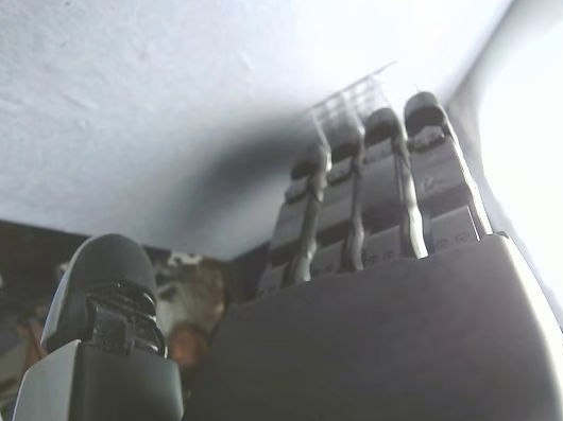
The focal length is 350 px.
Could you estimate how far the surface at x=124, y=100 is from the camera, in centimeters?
28.7 cm, roughly.

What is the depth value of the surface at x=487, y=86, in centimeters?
About 55.1 cm.

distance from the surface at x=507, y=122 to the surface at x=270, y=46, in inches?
Around 18.4 in, point to point.

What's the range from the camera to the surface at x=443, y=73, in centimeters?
The depth is 50.6 cm.

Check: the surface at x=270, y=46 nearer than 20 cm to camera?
No

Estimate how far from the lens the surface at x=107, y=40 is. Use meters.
Somewhere near 0.233 m.

